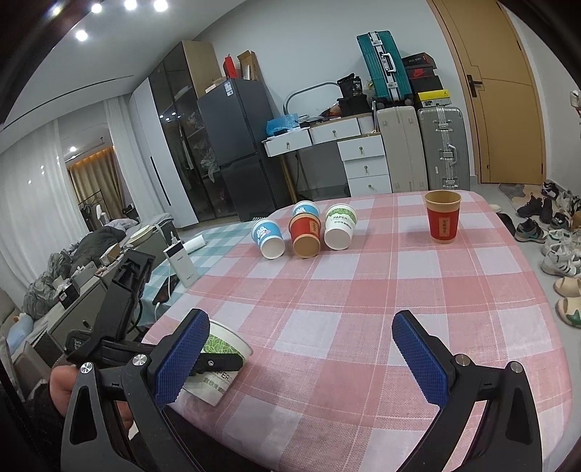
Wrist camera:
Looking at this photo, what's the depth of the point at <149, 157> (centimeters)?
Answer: Approx. 246.7 centimeters
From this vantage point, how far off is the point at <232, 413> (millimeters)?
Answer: Approx. 204 millimeters
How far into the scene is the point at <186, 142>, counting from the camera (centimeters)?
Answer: Approx. 220.4 centimeters
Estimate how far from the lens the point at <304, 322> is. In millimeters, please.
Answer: Approx. 311 millimeters
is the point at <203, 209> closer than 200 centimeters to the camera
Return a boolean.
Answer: False
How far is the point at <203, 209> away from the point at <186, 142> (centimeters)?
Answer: Approx. 92.2 centimeters
